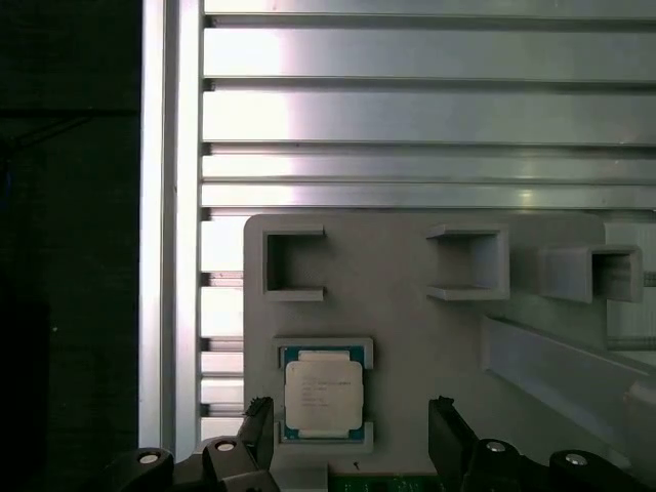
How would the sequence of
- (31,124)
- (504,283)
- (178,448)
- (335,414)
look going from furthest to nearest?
1. (31,124)
2. (178,448)
3. (335,414)
4. (504,283)

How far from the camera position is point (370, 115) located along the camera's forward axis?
0.25m

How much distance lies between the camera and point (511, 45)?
249 millimetres

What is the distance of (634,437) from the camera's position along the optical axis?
4.49 inches

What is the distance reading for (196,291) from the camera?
24.7 centimetres

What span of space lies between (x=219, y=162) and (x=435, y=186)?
0.435ft

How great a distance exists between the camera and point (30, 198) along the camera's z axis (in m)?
1.08

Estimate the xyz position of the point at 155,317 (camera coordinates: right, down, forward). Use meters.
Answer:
(-0.104, 0.040, 0.245)

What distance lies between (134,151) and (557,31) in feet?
3.50

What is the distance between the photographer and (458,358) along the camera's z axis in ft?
0.79

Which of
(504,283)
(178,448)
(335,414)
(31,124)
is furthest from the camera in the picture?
(31,124)

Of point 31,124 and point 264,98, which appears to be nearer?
point 264,98

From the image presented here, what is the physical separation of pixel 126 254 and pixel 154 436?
0.94 metres

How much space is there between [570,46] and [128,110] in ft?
3.62

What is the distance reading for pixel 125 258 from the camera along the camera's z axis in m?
1.08

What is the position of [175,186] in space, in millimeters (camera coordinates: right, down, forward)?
(-93, -40, 250)

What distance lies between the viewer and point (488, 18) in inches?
9.82

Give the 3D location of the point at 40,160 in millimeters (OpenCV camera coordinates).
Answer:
(-774, -247, 1086)

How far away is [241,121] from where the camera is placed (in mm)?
249

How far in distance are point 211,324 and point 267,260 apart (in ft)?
0.24

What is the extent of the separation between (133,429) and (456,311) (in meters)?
1.11

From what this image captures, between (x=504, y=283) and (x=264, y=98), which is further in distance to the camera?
(x=264, y=98)

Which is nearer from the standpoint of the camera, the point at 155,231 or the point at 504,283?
the point at 504,283
